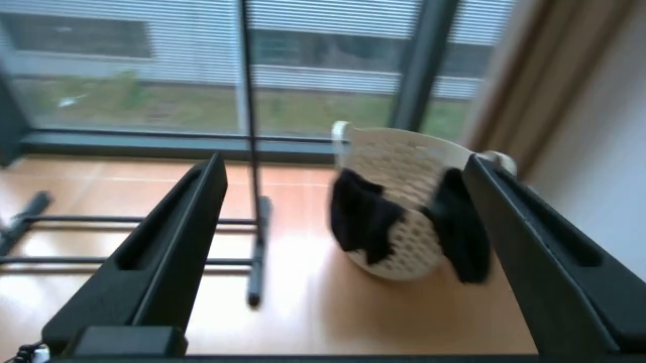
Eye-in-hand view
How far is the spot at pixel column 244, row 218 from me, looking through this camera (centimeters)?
106.6cm.
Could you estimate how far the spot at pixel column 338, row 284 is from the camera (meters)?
It's 0.924m away.
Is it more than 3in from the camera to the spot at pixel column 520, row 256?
Yes
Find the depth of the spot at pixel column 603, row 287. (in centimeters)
The spot at pixel column 603, row 287 sits about 11.1cm away.
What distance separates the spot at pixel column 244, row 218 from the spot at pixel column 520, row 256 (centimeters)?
Just about 98.5cm.
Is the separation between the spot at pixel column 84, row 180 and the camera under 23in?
No
